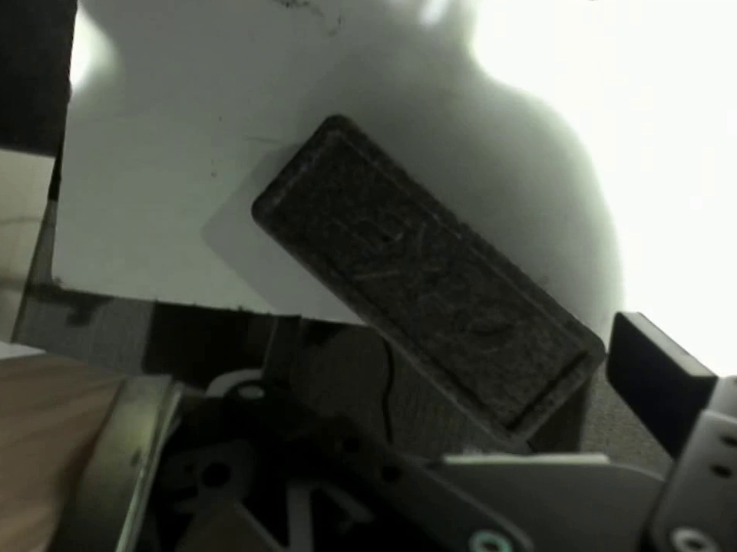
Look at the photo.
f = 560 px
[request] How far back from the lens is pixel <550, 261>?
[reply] 21.5cm
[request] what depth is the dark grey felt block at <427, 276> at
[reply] 18.7cm
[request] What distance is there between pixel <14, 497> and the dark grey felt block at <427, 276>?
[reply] 57.2cm
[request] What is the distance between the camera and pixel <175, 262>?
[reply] 23.2cm
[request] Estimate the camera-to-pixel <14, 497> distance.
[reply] 55.8cm
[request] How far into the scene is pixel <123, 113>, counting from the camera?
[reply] 23.8cm
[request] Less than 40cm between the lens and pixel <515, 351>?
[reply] Yep
